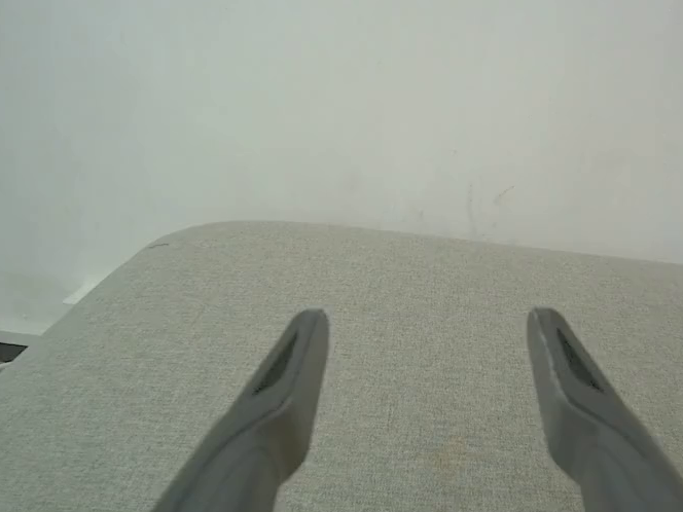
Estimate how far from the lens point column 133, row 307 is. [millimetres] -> 373
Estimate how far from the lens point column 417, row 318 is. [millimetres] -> 330
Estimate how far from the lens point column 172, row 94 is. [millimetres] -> 594
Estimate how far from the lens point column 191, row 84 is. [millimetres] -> 583
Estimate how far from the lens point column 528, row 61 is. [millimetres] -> 484
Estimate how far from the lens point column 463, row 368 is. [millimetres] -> 285
